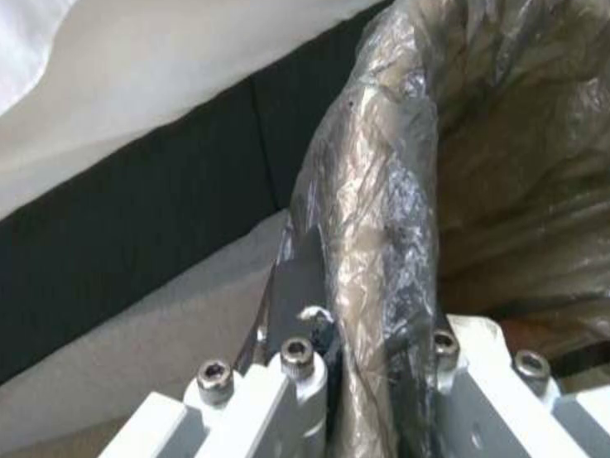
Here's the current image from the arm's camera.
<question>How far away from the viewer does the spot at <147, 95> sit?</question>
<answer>10.2 inches</answer>
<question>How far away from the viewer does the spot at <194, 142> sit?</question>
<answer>12.4 inches</answer>
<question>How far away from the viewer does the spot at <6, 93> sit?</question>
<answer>7.5 inches</answer>
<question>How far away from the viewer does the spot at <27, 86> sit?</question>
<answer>7.8 inches</answer>
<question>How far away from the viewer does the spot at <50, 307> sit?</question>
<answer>12.1 inches</answer>
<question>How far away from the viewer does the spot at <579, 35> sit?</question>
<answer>6.8 inches</answer>
